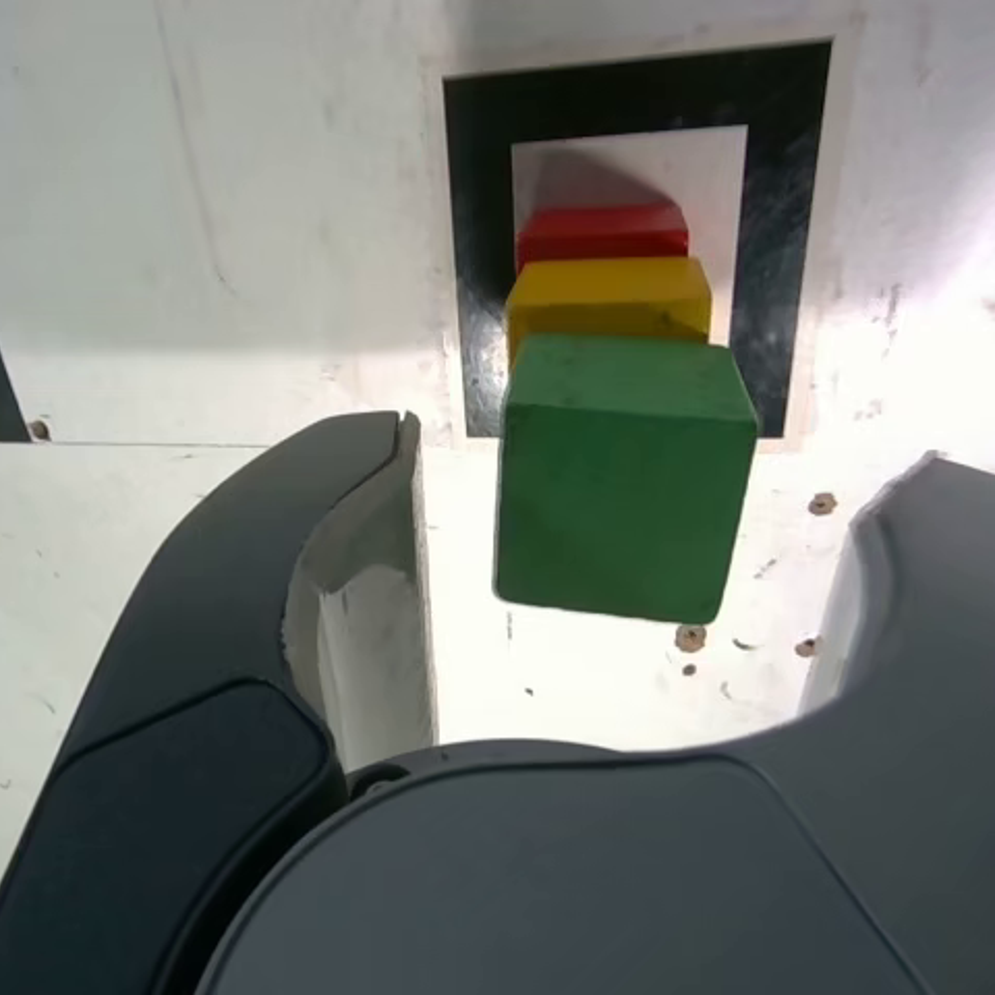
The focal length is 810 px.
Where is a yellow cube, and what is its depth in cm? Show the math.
Pixel: (654, 299)
Edge pixels: (508, 316), (709, 290)
Apparent size = √((709 - 508)² + (316 - 290)²) = 203 px
True size ≈ 4.0 cm
Depth = focal length · true size / apparent size = 810 · 4.0 / 203 = 16.0 cm
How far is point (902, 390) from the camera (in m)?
0.23
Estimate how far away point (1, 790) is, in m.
0.43
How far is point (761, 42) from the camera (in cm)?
20.0
